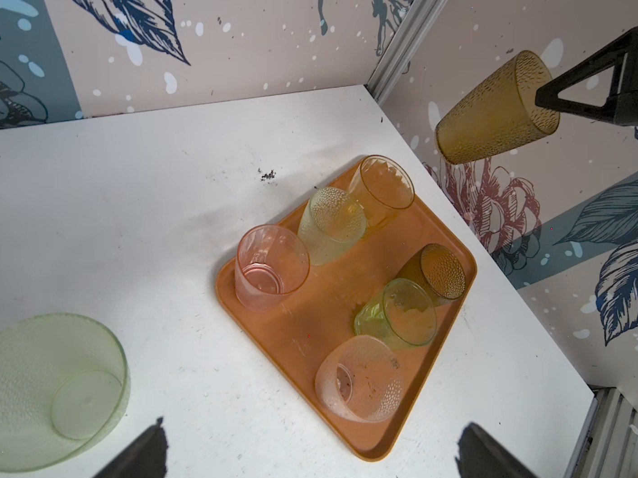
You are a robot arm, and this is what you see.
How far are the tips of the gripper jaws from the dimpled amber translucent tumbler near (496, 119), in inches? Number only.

12.6

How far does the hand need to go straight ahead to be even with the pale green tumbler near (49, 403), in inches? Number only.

4.6

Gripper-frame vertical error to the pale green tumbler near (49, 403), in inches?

4.8 down

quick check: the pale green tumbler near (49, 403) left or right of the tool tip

left

